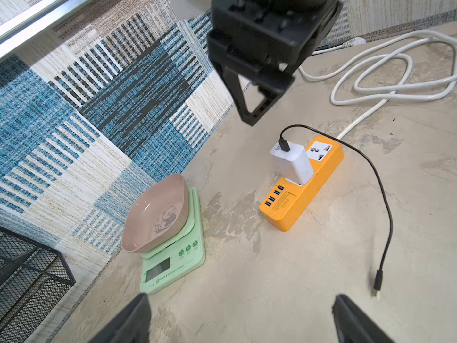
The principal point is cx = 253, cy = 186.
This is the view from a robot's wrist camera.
Could you work out the 3D offset from the gripper's fingertips to the white adapter? Three numbers please, in centimeters, along the camera axes: x right, y down, z forward.
(6.8, -7.3, 20.3)
How is the orange power strip positioned relative to the gripper's fingertips? Answer with x, y, z in centimeters, where the camera axes are x right, y down, z forward.
(6.6, -3.0, 22.0)
